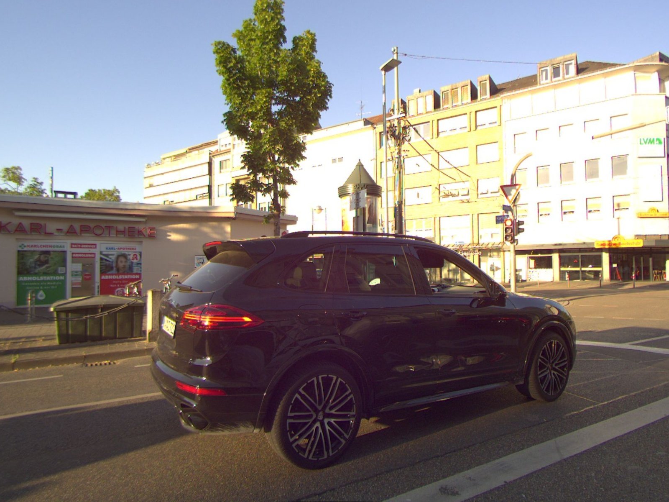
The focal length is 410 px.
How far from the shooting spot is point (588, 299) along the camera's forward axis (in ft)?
53.4

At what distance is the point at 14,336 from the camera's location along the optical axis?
28.1 ft

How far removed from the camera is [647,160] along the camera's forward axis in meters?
32.2

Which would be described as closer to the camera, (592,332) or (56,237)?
(592,332)

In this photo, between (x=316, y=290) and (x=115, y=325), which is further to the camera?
(x=115, y=325)

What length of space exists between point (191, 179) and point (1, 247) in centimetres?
4945

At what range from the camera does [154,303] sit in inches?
122

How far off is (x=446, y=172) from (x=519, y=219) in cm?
816

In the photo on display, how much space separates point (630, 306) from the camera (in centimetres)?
1342

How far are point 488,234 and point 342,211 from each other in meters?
26.9

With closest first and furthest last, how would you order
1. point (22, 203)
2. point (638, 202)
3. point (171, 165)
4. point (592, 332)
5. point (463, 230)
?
1. point (592, 332)
2. point (22, 203)
3. point (638, 202)
4. point (463, 230)
5. point (171, 165)

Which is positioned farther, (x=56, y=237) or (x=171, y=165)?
(x=171, y=165)

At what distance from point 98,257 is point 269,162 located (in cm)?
1067

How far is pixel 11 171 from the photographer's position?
36.1 m

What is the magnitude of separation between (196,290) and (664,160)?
41501 mm

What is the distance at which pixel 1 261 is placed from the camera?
15.0 metres

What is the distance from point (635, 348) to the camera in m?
6.78

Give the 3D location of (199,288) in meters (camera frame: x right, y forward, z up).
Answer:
(-0.95, 2.89, -0.26)

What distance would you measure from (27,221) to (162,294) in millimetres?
16077

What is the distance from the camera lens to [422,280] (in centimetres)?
514

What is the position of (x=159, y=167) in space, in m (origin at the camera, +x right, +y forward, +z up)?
(-28.57, 67.26, 12.99)

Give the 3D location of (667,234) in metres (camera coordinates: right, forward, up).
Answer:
(26.30, 32.46, 1.25)

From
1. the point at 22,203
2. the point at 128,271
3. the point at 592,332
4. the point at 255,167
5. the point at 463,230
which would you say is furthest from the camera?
the point at 463,230
